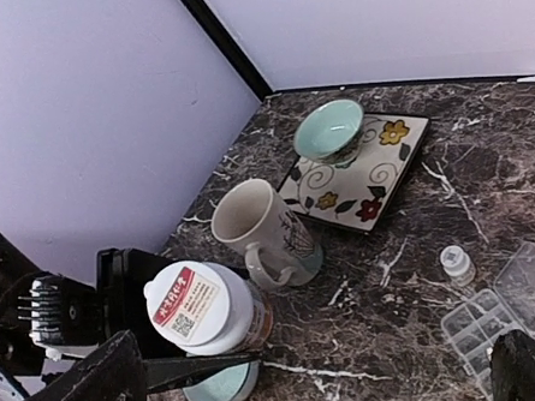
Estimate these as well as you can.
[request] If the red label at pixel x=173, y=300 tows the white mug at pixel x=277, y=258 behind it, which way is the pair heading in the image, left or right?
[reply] left
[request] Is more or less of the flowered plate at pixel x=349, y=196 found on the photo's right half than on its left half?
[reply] more
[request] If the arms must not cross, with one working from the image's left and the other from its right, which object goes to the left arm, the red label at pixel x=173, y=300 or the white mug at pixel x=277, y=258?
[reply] the red label
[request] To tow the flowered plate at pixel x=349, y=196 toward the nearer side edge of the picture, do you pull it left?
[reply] no
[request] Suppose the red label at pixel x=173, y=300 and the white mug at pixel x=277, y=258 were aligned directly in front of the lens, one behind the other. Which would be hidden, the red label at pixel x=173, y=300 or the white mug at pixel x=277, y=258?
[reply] the white mug
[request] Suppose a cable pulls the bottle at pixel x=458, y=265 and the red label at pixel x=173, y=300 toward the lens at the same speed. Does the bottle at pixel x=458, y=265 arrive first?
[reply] no
